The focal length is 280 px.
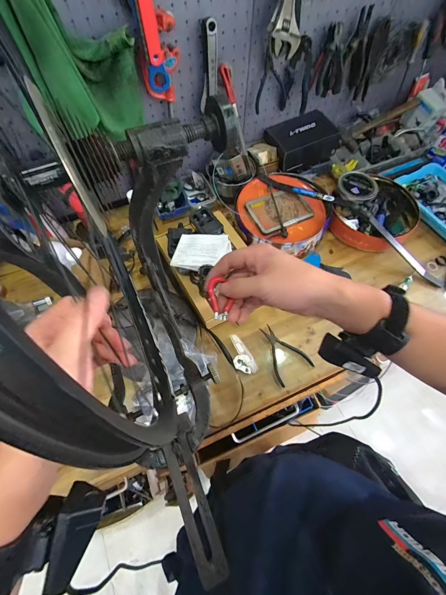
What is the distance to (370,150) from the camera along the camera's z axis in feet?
3.348

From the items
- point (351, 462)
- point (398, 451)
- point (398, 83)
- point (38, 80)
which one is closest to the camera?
point (351, 462)

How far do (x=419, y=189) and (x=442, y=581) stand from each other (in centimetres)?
110.5

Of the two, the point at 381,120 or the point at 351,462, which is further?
the point at 381,120

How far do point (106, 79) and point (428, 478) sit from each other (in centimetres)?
201.6

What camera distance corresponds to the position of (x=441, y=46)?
873mm

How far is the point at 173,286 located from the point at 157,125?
21.29 inches

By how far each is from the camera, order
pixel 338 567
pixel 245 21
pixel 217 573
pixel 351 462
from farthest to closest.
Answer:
pixel 245 21 > pixel 351 462 > pixel 217 573 > pixel 338 567

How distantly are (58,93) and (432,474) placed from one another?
2.040 metres

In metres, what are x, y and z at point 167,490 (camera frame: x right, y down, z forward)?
(-0.233, 0.809, 1.157)

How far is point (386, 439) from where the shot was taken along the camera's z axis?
57.71 inches

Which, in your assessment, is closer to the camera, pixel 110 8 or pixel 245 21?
pixel 110 8

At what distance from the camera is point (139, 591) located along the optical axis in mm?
1088

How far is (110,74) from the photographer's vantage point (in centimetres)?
60.6

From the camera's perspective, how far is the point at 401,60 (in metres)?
0.886

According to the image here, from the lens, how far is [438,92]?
0.975 meters

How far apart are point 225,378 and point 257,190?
57.9 centimetres

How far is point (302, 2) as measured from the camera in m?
0.650

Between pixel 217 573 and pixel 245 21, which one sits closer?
pixel 217 573

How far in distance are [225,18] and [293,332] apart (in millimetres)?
784

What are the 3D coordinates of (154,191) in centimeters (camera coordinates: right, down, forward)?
(-8.5, -13.2, 34.3)

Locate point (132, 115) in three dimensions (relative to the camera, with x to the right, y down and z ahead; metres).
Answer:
(-0.216, -0.437, 0.662)

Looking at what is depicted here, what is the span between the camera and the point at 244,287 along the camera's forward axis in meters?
0.300
